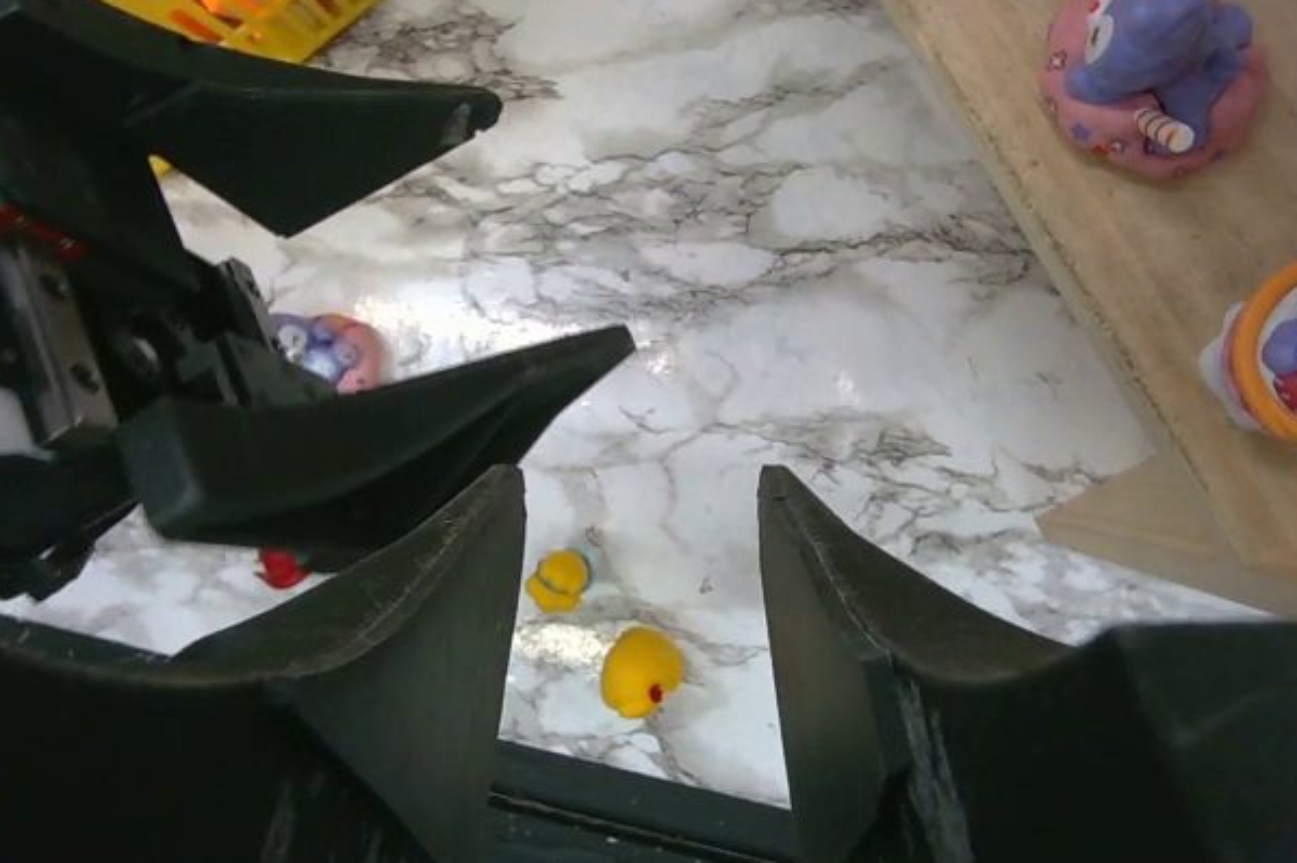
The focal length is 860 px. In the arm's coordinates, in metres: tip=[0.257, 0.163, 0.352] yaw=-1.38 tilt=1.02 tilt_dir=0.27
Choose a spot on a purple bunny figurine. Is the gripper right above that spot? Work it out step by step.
Purple bunny figurine: pixel (1161, 87)
Spot straight below the gripper: (745, 493)
Offset right in the image ≈ 0.132 m
Offset up in the image ≈ 0.109 m
Image right, in the arm's axes = (cos(yaw), sin(yaw)) = (cos(-1.38), sin(-1.38)) = (0.190, -0.982)
Image up, in the arm's axes = (-sin(yaw), cos(yaw)) = (0.982, 0.190)
Move = offset right × image right + offset up × image up = 0.132 × (0.190, -0.982) + 0.109 × (0.982, 0.190) = (0.132, -0.109) m
New position = tip + move = (0.257, 0.163) + (0.132, -0.109) = (0.389, 0.054) m
Distance to move = √(0.132² + (-0.109)²) = 0.171 m
Lined up (within 0.02 m)? 0.171 ≥ 0.02, so no
